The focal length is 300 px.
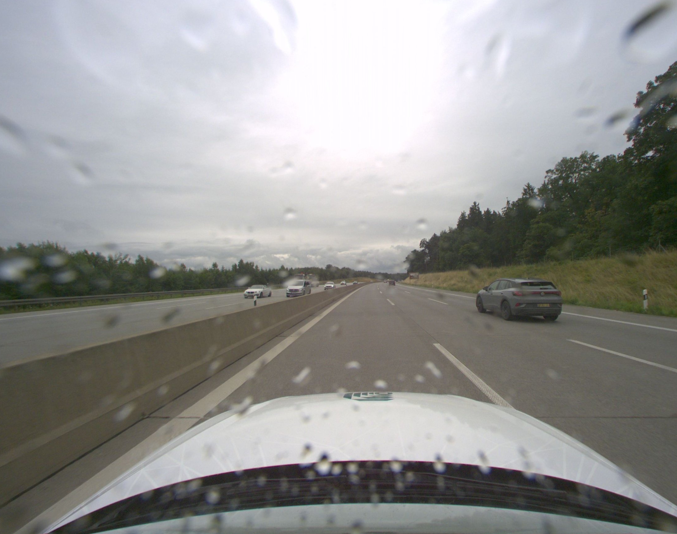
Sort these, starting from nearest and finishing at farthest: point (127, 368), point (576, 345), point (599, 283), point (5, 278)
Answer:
point (127, 368) → point (576, 345) → point (599, 283) → point (5, 278)

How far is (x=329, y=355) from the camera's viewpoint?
20.3 feet

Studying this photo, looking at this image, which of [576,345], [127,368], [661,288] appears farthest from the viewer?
[661,288]

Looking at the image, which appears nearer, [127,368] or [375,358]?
[127,368]

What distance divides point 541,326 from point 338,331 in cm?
652

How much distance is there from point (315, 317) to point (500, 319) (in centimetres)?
735

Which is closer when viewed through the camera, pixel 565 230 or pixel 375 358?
pixel 375 358

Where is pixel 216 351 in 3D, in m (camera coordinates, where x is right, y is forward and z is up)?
(-2.09, 5.36, -1.46)

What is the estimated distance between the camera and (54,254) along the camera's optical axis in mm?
56628

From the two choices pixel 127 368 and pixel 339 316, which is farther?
pixel 339 316

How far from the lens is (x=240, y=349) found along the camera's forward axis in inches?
242

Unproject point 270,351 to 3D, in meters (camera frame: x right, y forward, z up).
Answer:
(-1.46, 6.70, -1.83)

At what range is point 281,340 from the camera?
307 inches

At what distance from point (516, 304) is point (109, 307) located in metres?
25.9

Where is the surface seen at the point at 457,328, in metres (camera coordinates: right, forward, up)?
(3.83, 9.21, -1.93)

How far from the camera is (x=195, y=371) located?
461 cm

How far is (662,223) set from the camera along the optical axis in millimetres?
24049

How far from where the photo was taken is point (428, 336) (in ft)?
25.9

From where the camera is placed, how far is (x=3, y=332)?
1186 cm

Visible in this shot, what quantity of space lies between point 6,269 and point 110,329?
5787cm

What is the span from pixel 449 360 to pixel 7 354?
34.5 ft

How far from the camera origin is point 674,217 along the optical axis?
75.0ft

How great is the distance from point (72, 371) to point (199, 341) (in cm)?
201
